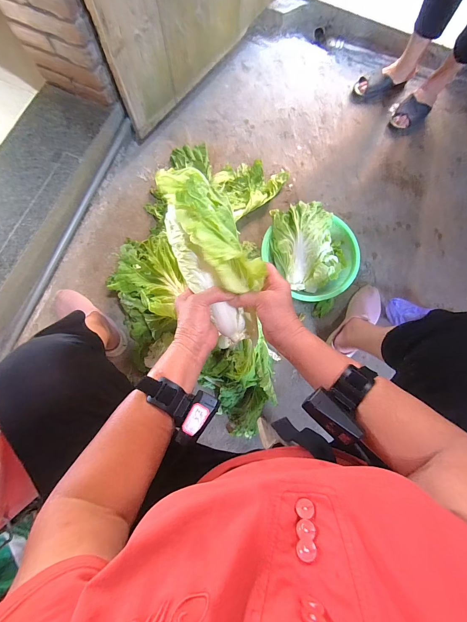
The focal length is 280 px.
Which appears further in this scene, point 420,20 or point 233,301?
point 420,20

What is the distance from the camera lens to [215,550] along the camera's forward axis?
0.183m

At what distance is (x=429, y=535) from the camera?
0.173 metres

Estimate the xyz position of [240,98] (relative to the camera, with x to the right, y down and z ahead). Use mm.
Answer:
(25, -807, 1061)

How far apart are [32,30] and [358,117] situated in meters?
1.039

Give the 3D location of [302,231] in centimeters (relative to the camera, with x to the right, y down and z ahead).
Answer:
(19.8, -22.7, 80.5)

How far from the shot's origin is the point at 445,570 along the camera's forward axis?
0.517 ft

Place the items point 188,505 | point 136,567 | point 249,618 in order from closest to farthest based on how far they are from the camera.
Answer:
point 249,618 → point 136,567 → point 188,505

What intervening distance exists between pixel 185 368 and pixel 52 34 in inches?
35.02

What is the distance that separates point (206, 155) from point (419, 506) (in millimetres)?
1069

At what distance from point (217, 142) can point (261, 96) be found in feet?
0.873

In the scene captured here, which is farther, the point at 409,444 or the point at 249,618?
the point at 409,444

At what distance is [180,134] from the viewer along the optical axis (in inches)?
39.96

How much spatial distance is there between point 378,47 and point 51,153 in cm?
127.4

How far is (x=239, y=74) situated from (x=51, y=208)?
880 mm

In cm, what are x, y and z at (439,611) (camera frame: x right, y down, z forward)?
(10.5, 15.3, 14.6)

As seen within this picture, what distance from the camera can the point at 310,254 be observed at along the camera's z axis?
812mm

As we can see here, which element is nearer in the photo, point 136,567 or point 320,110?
point 136,567

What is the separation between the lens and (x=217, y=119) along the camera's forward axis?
1.037 metres

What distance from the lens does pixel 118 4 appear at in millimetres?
637

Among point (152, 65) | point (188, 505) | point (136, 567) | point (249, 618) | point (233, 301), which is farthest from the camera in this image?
point (152, 65)

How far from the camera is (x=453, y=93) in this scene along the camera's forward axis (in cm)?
106.8

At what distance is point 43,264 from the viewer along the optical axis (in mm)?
822
